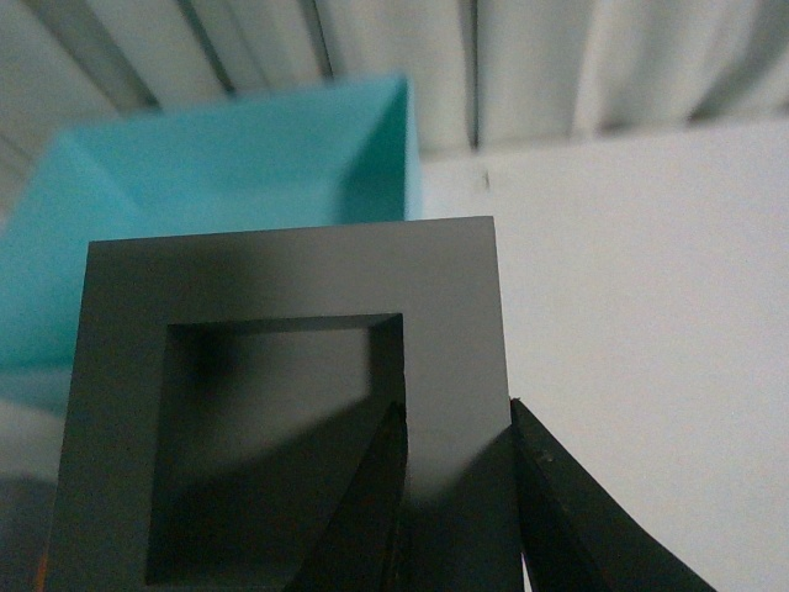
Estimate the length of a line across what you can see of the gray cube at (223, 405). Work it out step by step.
Actual size ≈ 8.3 cm
Endpoints: (69, 405), (508, 405)
Apparent size = 508 − 69 = 439 px
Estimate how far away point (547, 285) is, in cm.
37.6
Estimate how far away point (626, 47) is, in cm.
37.1
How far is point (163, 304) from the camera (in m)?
0.10
